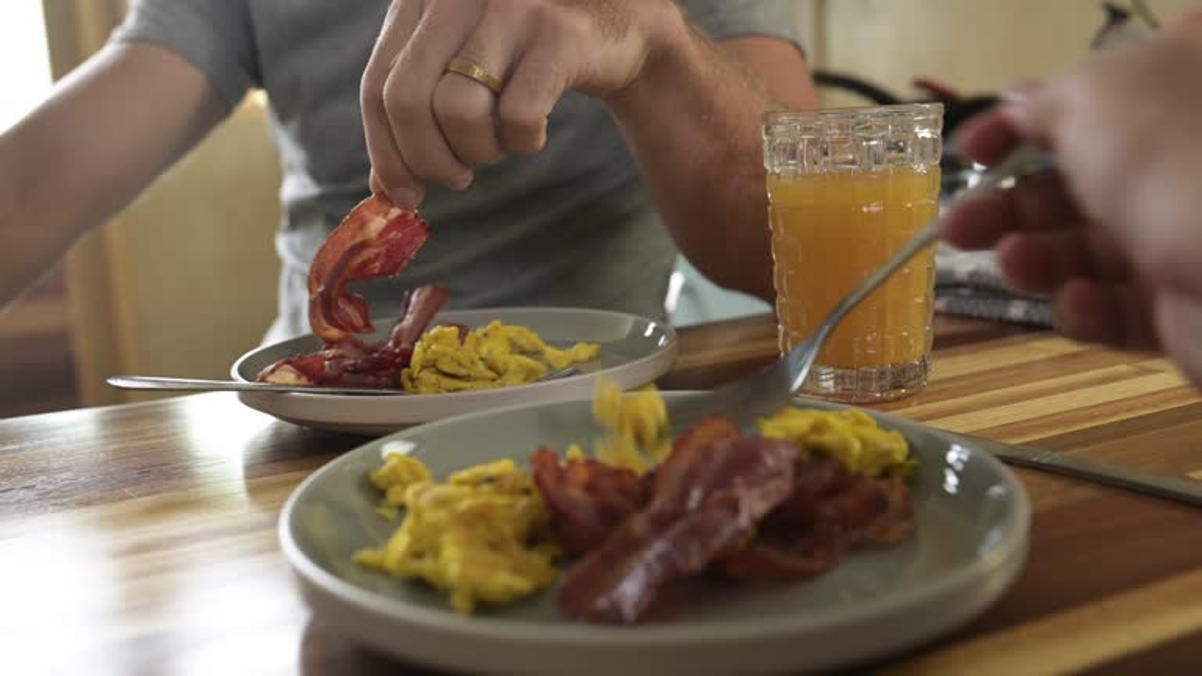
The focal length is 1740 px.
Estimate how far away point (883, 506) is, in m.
0.656
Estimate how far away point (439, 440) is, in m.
0.758
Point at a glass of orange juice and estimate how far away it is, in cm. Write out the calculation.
Location: (852, 238)
Edge pixels: (849, 110), (864, 401)
Size in pixels = sqrt((864 - 849)^2 + (401 - 110)^2) = 291 px
Actual size: about 15.4 cm
Depth = focal length * actual size / size in pixels = 1740 * 15.4 / 291 = 92.1 cm
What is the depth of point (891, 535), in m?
0.647
